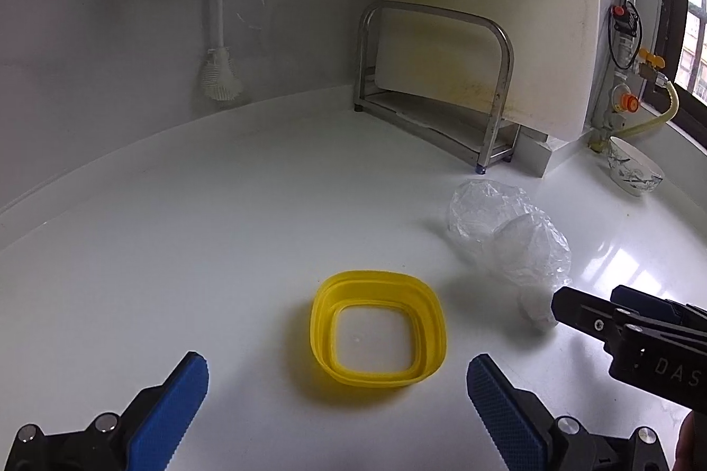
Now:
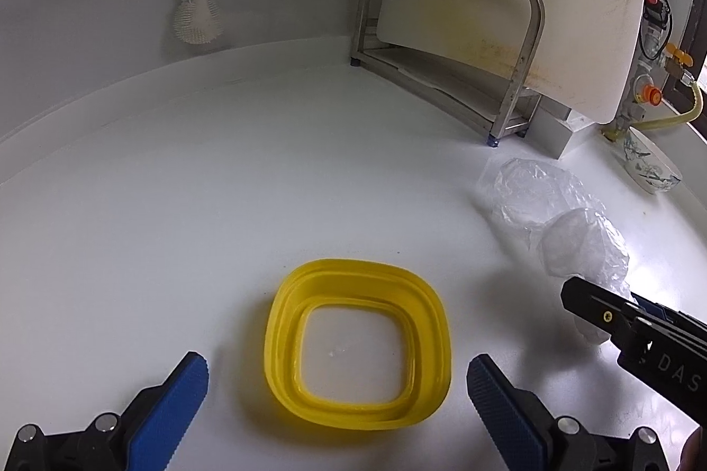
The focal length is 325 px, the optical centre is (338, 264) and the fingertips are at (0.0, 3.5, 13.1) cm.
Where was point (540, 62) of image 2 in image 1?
[513, 95]
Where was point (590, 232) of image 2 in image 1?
[536, 232]
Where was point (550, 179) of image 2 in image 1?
[500, 194]
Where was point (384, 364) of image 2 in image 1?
[398, 347]
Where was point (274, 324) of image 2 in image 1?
[315, 319]
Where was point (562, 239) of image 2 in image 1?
[511, 240]
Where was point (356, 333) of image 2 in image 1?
[376, 326]
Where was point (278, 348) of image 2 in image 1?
[319, 339]
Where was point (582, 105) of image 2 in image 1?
[551, 127]
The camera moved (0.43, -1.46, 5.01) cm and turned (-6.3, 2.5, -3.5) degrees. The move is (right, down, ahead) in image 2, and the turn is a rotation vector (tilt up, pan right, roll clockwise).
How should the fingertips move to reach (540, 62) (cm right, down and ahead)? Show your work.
Same point in image 1: (513, 95)
Lens distortion: too large to triangulate
Depth by eye ≈ 19.1 cm
Right of the camera ≈ 16.7 cm
Down from the camera ≈ -16.7 cm
From the fingertips = (right, down, depth) - fingertips = (16.7, -16.7, 19.1) - (0.0, 3.5, 13.1) = (16.7, -20.2, 6.0) cm
Between the fingers? no
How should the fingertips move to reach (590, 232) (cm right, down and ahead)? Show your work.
Same point in image 1: (536, 232)
Lens distortion: too large to triangulate
Depth by eye ≈ 12.4 cm
Right of the camera ≈ 12.4 cm
Down from the camera ≈ -1.6 cm
From the fingertips = (right, down, depth) - fingertips = (12.4, -1.6, 12.4) - (0.0, 3.5, 13.1) = (12.4, -5.1, -0.7) cm
Between the fingers? no
